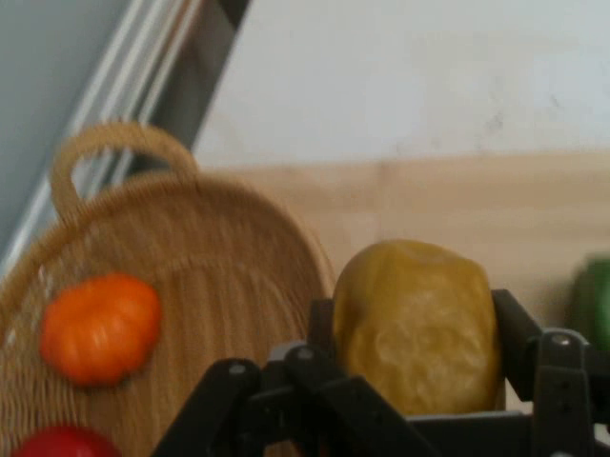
Give me the range from the camera to point (323, 308).
[a] 126 centimeters [b] 65 centimeters [c] 18 centimeters [d] 34 centimeters
=> c
Give me the range from the camera to point (194, 47).
[a] 160 centimeters [b] 91 centimeters
=> b
Give me the range from the camera to point (498, 129).
[a] 92 centimeters [b] 45 centimeters
=> b
Give me the range from the camera to point (554, 81).
[a] 98 centimeters [b] 45 centimeters
=> b
